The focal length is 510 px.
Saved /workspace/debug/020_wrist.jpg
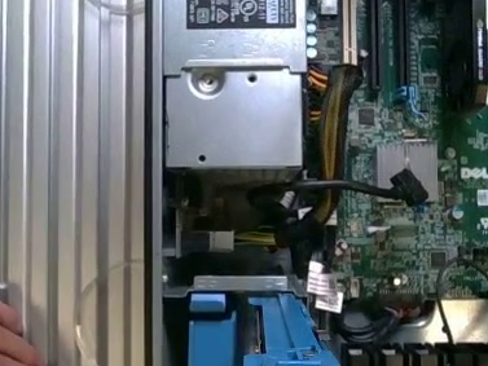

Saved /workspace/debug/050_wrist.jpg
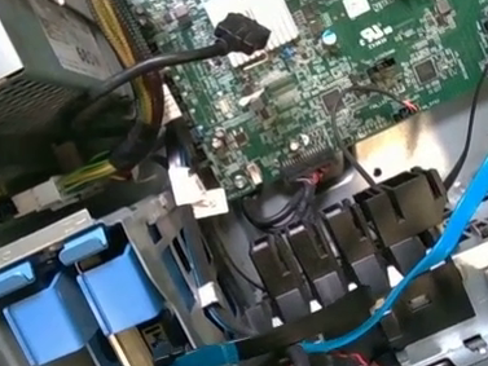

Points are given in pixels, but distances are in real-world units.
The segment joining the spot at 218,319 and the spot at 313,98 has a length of 15.0cm.
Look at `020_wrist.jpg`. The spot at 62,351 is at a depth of 40.2cm.
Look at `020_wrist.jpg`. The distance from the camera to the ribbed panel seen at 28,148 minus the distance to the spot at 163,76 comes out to 17.8cm.
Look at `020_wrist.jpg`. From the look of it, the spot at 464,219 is 37.5cm from the camera.
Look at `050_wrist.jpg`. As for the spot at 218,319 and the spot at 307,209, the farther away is the spot at 307,209.
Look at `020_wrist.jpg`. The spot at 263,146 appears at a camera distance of 23.5cm.
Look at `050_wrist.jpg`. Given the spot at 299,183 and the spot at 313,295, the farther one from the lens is the spot at 299,183.
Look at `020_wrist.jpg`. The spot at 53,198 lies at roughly 41.2cm from the camera.
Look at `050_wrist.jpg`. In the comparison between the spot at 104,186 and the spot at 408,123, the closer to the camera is the spot at 104,186.
